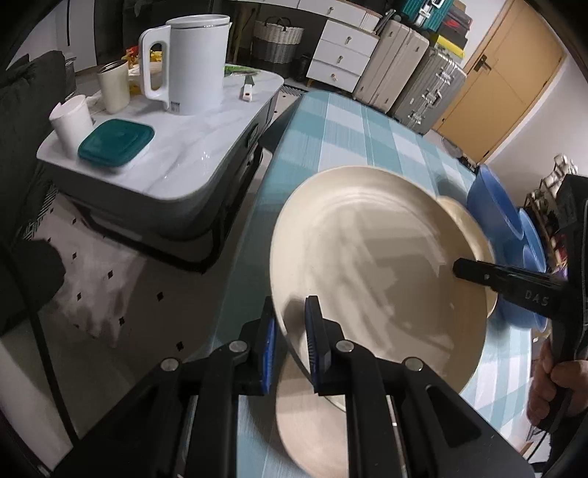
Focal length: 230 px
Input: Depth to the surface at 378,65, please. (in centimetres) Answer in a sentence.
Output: The range from the camera to the surface at 378,65 is 103.3 cm.
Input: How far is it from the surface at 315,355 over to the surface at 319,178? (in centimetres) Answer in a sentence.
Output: A straight line from the surface at 315,355 to the surface at 319,178 would be 12.4 cm long.
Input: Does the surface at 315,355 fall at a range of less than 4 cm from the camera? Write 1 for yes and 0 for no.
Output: 0
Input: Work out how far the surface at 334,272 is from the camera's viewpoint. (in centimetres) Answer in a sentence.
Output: The estimated depth of the surface at 334,272 from the camera is 15.5 cm.
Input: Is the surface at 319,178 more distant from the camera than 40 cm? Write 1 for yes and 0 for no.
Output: 0
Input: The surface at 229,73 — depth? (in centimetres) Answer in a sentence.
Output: The depth of the surface at 229,73 is 51.0 cm.
